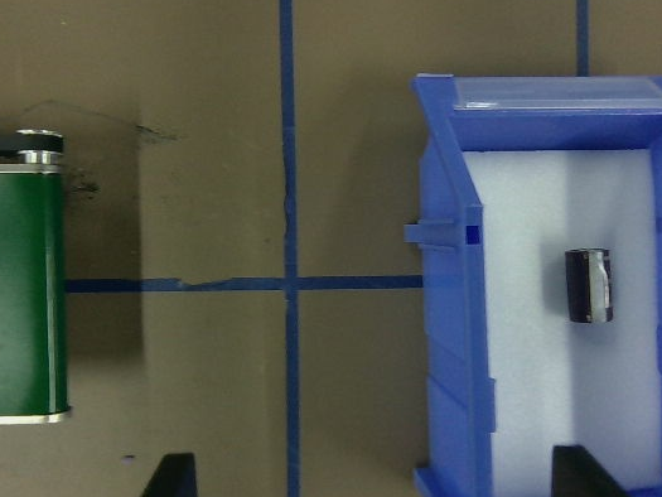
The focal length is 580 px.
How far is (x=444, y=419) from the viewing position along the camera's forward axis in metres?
0.418

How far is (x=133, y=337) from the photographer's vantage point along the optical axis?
43.4 cm

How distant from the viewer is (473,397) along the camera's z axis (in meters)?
0.325

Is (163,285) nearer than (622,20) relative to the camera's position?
Yes

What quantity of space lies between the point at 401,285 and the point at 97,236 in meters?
0.231

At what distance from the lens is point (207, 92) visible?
434 mm

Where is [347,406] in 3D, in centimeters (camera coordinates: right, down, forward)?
(1.3, 12.3, 45.4)

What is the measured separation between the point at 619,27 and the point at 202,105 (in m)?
0.337

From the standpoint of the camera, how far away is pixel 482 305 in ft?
1.074

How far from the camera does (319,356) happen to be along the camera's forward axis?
45.0 cm

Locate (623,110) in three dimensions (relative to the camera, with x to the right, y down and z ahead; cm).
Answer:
(20.7, -9.8, 41.1)

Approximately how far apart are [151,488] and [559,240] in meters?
0.400

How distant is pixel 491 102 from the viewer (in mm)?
398

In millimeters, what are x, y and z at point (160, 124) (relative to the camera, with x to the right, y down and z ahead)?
(-126, -92, 431)

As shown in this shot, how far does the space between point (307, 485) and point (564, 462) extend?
1.146 feet

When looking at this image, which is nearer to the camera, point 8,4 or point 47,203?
point 47,203

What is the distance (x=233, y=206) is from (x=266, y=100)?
84 millimetres

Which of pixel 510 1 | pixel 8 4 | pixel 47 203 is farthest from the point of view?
pixel 510 1

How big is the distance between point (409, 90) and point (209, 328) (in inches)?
9.36

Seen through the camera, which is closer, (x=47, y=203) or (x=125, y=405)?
(x=47, y=203)

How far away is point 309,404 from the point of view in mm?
451

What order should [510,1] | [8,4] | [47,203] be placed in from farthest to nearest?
[510,1]
[8,4]
[47,203]

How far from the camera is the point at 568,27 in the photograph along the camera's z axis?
0.461 meters
